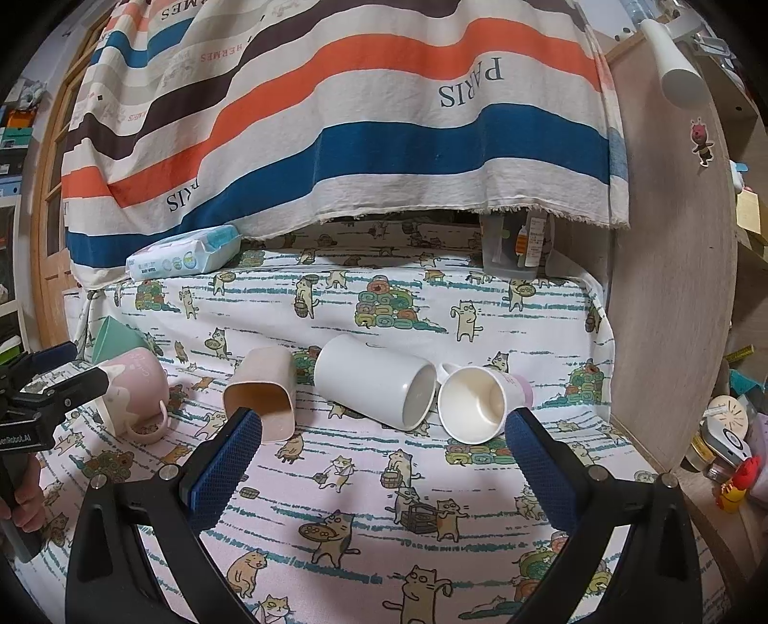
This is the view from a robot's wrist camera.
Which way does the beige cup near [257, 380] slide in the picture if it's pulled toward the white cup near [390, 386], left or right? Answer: Right
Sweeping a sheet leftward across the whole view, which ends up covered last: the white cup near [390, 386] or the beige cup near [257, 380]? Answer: The beige cup
